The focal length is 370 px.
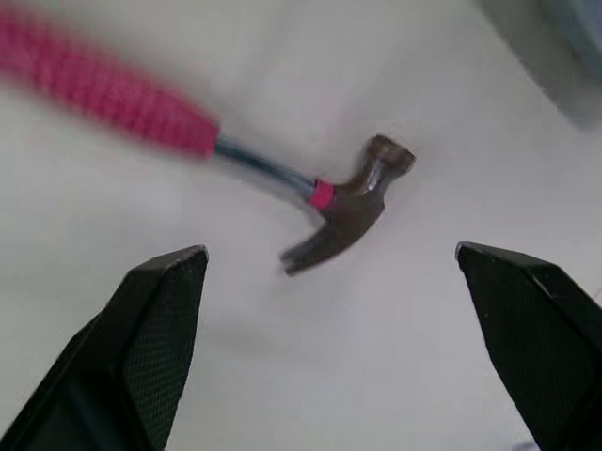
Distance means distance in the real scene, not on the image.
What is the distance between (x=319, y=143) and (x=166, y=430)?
113 millimetres

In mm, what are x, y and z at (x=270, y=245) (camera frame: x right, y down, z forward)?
(-14, 8, 162)

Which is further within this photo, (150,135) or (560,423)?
(150,135)

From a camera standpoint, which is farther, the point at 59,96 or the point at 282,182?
the point at 282,182

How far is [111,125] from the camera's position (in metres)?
0.12

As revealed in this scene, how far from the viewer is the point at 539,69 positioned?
0.16 m

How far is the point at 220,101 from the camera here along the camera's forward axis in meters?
0.13

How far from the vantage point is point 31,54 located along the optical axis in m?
0.10

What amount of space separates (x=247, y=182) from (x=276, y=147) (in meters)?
0.02

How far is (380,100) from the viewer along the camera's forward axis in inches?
5.86

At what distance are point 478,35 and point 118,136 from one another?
14.4 cm

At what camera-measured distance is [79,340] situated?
0.199ft

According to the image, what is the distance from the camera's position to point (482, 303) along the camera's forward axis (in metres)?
0.09

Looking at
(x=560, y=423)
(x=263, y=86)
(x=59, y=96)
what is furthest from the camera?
(x=263, y=86)

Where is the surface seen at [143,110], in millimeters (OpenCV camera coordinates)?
(-50, -38, 117)

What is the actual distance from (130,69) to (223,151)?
0.131 feet

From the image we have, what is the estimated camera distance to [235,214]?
0.498ft

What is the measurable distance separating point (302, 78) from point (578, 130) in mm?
144

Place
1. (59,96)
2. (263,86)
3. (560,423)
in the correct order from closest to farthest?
(560,423) < (59,96) < (263,86)

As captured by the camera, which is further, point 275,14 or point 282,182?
point 282,182

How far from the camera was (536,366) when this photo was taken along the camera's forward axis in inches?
2.74

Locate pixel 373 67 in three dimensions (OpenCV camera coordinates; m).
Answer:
(0.028, -0.063, 0.143)
